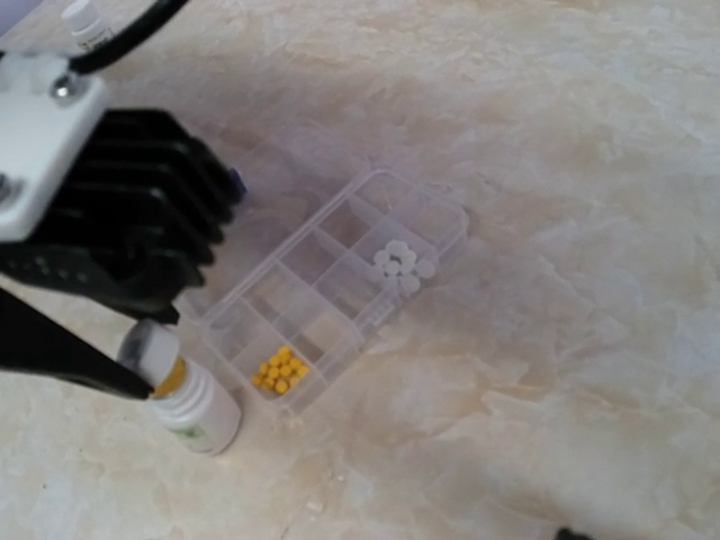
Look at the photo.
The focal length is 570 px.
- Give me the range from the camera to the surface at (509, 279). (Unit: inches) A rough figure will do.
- Close to 10 inches.
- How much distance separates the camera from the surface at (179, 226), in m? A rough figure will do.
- The surface at (179, 226) sits about 0.10 metres away.
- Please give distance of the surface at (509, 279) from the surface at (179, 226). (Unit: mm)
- Roughly 191 millimetres in a straight line.
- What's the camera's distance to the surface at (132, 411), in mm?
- Looks like 270 millimetres.
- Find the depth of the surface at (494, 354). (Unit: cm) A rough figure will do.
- The depth is 24 centimetres.
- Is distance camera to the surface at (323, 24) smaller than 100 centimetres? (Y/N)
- Y
